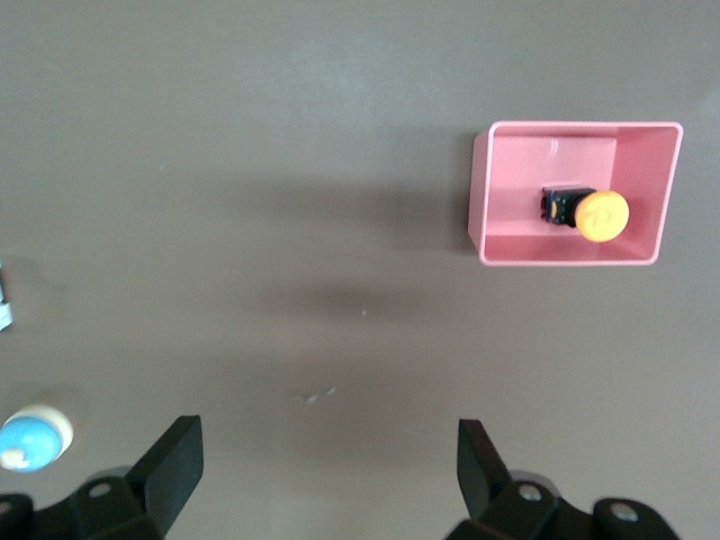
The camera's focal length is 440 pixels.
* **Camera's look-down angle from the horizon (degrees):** 74
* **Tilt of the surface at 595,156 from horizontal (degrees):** 2
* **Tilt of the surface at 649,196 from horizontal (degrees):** 86
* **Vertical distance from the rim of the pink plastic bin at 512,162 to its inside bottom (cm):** 7
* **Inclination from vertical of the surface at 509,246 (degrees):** 7
